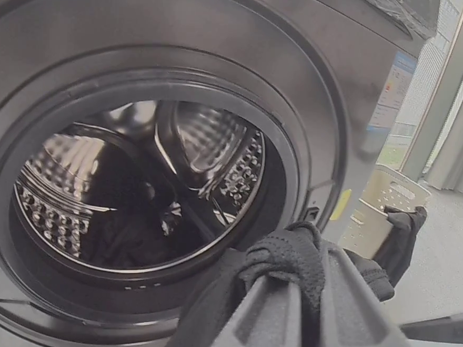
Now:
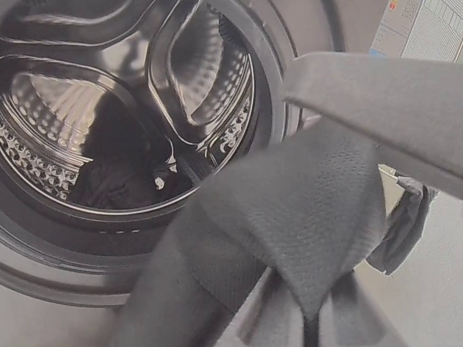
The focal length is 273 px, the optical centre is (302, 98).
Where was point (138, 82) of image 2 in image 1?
[142, 136]
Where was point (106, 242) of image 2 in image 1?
[134, 299]
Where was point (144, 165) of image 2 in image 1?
[152, 213]
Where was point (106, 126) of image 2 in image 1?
[110, 175]
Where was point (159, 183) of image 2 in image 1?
[166, 229]
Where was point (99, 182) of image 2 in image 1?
[113, 235]
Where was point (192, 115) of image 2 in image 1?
[195, 163]
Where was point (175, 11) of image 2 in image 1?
hidden
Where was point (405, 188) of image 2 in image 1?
[394, 224]
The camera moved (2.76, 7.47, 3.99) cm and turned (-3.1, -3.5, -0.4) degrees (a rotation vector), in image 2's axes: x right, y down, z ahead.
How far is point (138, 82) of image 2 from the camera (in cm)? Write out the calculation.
In image 1: (142, 136)
Lens distortion: too large to triangulate
Depth by eye ~ 44.7 cm
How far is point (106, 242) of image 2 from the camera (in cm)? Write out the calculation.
In image 1: (134, 299)
Lens distortion: too large to triangulate
Depth by eye ~ 25.5 cm
